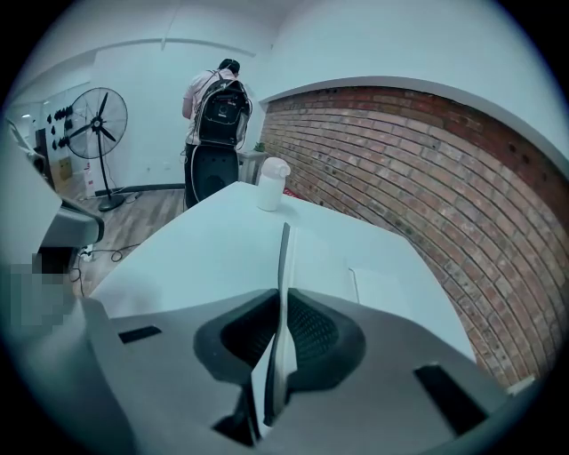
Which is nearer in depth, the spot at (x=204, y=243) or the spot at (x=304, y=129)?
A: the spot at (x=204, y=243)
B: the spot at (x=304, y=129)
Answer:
A
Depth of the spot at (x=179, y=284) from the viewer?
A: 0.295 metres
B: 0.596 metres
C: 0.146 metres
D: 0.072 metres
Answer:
C
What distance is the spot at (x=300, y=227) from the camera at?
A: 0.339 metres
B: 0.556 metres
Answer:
A
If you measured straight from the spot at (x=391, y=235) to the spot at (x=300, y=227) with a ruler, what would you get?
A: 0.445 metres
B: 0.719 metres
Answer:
A
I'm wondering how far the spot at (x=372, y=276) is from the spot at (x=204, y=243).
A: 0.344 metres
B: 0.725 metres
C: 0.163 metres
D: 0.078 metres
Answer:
A
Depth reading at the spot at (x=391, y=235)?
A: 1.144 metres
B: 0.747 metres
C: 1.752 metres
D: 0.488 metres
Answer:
D
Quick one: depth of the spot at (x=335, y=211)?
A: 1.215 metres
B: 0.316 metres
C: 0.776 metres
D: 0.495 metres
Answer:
D
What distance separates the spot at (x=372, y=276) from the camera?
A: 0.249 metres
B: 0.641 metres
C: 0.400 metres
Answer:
A
